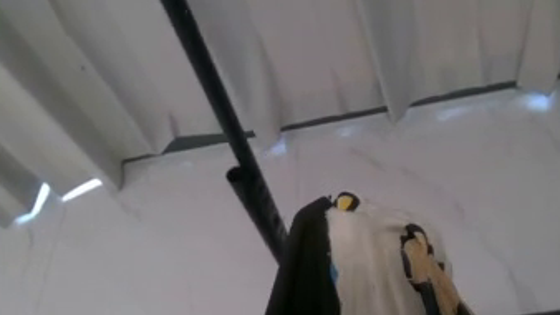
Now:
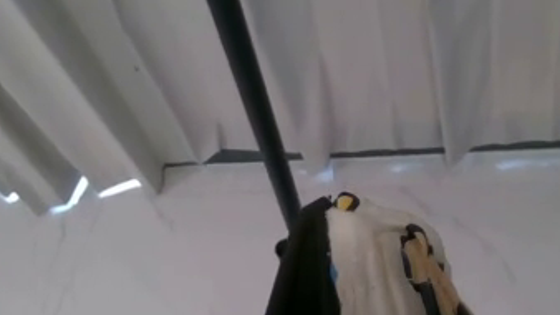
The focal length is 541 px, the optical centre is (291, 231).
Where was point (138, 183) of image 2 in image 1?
[99, 181]
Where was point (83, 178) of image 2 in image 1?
[45, 184]
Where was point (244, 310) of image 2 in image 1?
[218, 284]
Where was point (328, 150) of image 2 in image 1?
[278, 123]
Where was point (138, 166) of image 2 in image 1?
[98, 165]
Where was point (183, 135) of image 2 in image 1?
[137, 129]
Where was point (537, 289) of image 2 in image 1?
[487, 222]
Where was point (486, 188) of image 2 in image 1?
[430, 138]
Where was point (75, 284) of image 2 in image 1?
[50, 286]
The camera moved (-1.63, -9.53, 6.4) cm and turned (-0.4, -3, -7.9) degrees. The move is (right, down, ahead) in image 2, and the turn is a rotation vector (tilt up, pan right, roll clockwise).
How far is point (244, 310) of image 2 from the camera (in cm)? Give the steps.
In image 1: (218, 284)
Lens distortion: small
Corrected for the turn = (218, 284) rotated by (0.4, 3, 7.9) degrees = (240, 271)
Shift in y = 271 - 310 = -39 px
Pixels from centre = 271 - 231 = 40 px
Depth = (focal length × move down - pixels from centre × move ahead) / shift = (541 × (-9.53) - 40 × 6.4) / (-39) = (-5155.73 - 256) / (-39) = -5411.73 / (-39) = 138.8 cm
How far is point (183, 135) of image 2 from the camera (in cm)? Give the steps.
In image 1: (137, 129)
Lens distortion: small
Corrected for the turn = (137, 129) rotated by (0.4, 3, 7.9) degrees = (182, 108)
Shift in y = 108 - 135 = -27 px
Pixels from centre = 108 - 231 = -123 px
Depth = (focal length × move down - pixels from centre × move ahead) / shift = (541 × (-9.53) - (-123) × 6.4) / (-27) = (-5155.73 - (-787.2)) / (-27) = -4368.53 / (-27) = 161.8 cm
